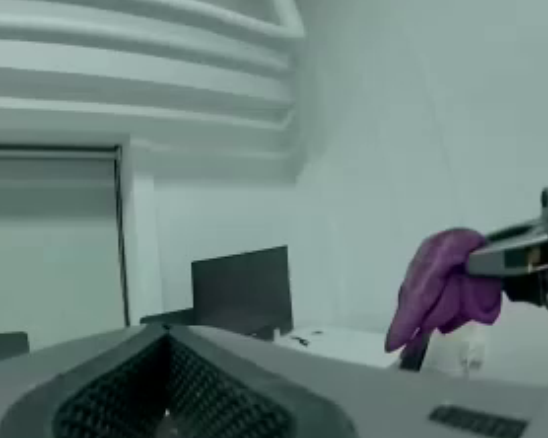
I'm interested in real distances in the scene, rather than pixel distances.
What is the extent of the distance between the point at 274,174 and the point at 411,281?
57.04 inches

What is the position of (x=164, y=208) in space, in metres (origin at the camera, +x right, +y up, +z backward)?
(-0.483, 0.043, -1.268)

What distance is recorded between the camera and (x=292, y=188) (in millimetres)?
1855

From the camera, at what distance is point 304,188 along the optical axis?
1.836m

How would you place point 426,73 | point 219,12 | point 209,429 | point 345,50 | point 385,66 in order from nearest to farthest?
1. point 209,429
2. point 219,12
3. point 426,73
4. point 385,66
5. point 345,50

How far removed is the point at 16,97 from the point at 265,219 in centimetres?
138.2

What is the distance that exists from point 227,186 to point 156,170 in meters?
0.397

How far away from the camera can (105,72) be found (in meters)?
1.017

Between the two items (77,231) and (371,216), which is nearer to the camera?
(77,231)

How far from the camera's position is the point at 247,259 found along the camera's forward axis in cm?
128.0

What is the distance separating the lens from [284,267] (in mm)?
1515

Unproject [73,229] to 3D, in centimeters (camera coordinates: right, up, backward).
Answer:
(-88.6, -7.1, -113.3)

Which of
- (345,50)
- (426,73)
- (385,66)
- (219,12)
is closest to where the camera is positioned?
(219,12)

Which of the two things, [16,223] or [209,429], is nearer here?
[209,429]

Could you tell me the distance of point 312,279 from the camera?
5.972 feet

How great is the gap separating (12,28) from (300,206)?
167.9 centimetres

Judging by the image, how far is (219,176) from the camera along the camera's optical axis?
1503 mm

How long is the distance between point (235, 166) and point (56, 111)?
946 mm

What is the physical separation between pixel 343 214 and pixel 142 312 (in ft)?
3.809

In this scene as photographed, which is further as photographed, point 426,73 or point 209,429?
point 426,73

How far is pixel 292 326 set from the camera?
5.221ft

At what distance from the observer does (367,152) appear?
1607 mm

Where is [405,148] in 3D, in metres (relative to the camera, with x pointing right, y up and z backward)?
(0.655, 0.325, -1.482)
